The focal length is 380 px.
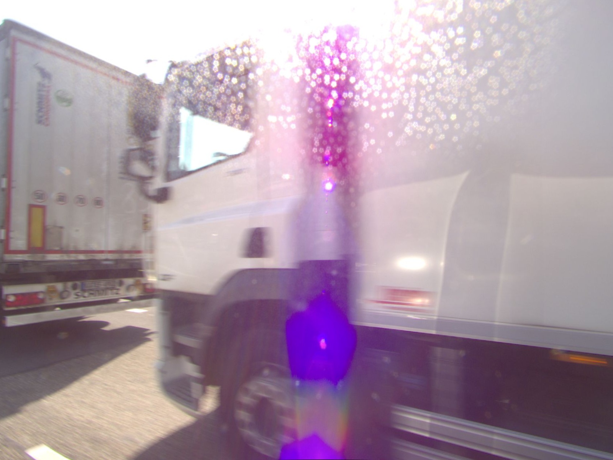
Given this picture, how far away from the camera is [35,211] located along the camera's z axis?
4945 millimetres

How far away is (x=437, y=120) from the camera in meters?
1.49

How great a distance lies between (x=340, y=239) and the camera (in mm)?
2223

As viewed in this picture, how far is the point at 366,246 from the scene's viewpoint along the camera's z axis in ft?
6.59

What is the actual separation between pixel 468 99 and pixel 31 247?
5.43 m

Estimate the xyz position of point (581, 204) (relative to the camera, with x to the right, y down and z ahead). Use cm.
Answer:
(97, -9, 129)

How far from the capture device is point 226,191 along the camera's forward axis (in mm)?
2511

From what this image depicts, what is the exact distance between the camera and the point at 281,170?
2.25 metres

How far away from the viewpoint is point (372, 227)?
2.00m

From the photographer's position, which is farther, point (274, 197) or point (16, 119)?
point (16, 119)

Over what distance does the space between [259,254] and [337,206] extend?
0.53 meters

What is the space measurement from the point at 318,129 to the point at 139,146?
1.16 metres

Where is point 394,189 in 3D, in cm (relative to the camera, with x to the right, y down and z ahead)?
(38, -17, 161)

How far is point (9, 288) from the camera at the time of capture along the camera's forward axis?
491 cm

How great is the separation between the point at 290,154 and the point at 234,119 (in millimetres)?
432

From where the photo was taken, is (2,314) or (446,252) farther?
(2,314)

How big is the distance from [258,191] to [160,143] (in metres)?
1.06

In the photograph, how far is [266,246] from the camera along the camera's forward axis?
7.27 feet

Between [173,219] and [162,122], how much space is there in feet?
2.27

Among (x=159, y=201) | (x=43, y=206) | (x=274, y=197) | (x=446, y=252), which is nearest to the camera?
(x=446, y=252)

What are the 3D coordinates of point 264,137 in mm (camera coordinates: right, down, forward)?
(-253, -544, 2326)

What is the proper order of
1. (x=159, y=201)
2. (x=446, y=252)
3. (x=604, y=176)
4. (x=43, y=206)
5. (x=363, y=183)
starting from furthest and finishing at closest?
(x=43, y=206) > (x=159, y=201) > (x=363, y=183) > (x=446, y=252) > (x=604, y=176)

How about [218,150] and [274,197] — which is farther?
[218,150]
